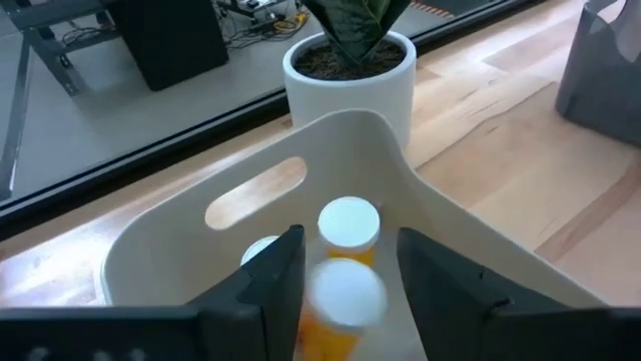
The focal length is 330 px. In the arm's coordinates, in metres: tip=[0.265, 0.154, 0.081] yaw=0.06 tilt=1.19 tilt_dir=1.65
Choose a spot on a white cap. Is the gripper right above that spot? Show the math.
White cap: pixel (344, 301)
Going straight down, the gripper lands at: (352, 268)
Gap right in the picture ≈ -0.004 m
Gap up in the picture ≈ -0.013 m
Picture right, in the arm's axes = (cos(yaw), sin(yaw)) = (cos(0.06), sin(0.06)) = (0.998, 0.060)
Picture up, in the arm's axes = (-sin(yaw), cos(yaw)) = (-0.060, 0.998)
Move = gap right · picture right + gap up · picture up = -0.004 · (0.998, 0.060) + (-0.013) · (-0.060, 0.998) = (-0.003, -0.013) m
New position = tip + move = (0.265, 0.154) + (-0.003, -0.013) = (0.262, 0.141) m
Distance to move = √((-0.003)² + (-0.013)²) = 0.013 m
Lined up (within 0.02 m)? 0.013 < 0.02, so yes
